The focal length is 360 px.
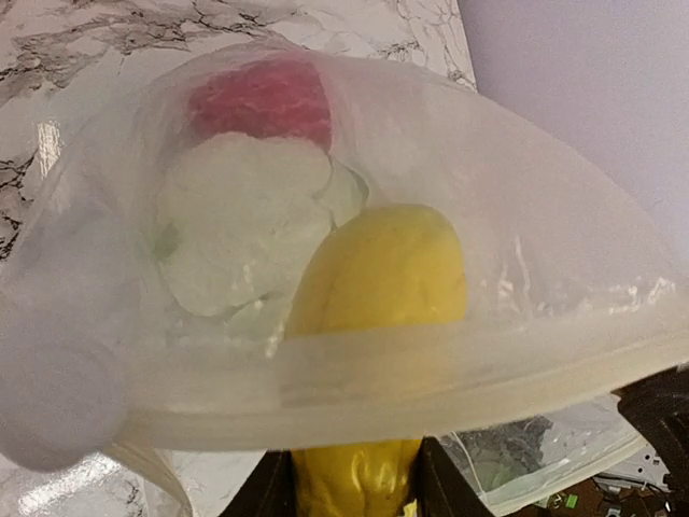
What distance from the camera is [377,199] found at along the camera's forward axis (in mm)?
246

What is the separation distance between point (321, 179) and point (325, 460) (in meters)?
0.20

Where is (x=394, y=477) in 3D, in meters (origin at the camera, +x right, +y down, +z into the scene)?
(0.010, 0.048, 0.073)

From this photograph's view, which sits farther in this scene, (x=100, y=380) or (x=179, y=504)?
(x=179, y=504)

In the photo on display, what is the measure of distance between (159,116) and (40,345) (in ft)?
0.48

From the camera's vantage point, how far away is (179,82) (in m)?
0.19

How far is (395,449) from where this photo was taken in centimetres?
7.6

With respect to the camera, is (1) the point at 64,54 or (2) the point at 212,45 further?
(2) the point at 212,45

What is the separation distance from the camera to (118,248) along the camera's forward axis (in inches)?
6.72

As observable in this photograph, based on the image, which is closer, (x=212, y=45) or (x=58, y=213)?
(x=58, y=213)

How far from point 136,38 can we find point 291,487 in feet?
0.82

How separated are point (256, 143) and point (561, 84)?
1.681 ft

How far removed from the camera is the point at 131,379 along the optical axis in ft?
0.56

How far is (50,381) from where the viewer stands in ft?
0.48

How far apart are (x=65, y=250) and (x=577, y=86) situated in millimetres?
650

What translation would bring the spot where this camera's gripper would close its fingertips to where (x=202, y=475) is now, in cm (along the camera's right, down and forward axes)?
(-10.9, 9.9, 12.6)

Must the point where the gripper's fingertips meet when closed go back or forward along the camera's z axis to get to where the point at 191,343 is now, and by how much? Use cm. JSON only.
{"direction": "forward", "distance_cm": 11.3}

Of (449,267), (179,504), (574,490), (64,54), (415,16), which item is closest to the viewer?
(449,267)

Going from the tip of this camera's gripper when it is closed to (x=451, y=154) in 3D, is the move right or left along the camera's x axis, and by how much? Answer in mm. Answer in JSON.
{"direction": "right", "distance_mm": 75}

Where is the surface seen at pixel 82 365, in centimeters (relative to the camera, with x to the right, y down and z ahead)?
(-14.7, 5.5, 15.6)

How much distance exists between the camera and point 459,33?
488 mm

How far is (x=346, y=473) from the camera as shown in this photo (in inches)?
2.85

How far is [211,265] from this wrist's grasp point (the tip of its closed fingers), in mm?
159

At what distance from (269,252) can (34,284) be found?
148mm

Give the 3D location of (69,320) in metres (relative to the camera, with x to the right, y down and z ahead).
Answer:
(-0.153, 0.030, 0.155)

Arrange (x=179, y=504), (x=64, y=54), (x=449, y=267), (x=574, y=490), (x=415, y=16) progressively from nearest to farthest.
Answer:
(x=449, y=267) < (x=64, y=54) < (x=179, y=504) < (x=415, y=16) < (x=574, y=490)

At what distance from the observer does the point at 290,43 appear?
25.8cm
